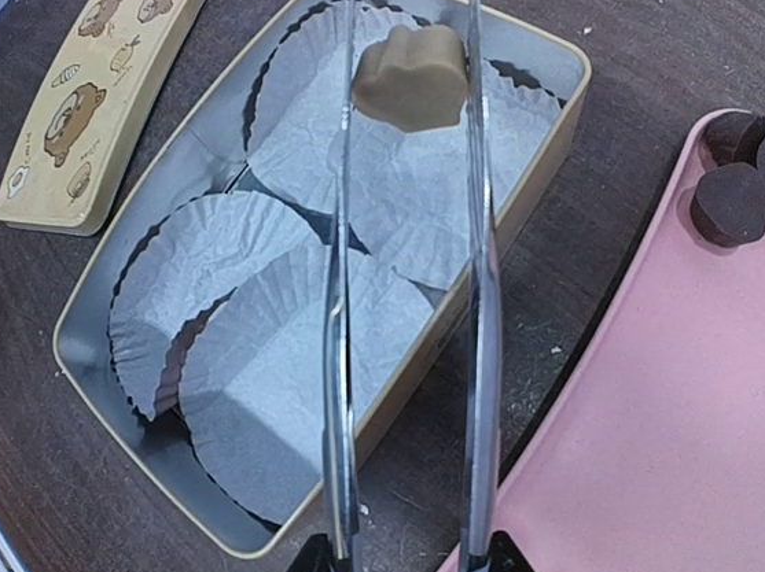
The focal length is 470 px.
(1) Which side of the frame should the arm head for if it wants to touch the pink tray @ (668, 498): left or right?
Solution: right
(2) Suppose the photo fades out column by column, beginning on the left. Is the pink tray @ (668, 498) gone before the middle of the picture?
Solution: no
